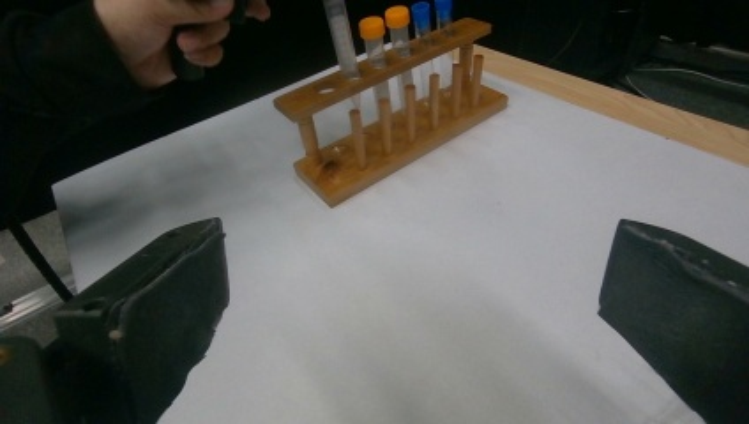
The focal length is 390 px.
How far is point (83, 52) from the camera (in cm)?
26.9
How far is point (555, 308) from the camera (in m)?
0.255
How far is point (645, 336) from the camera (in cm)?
7.5
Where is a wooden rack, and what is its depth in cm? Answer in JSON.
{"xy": [341, 166], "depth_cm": 36.4}
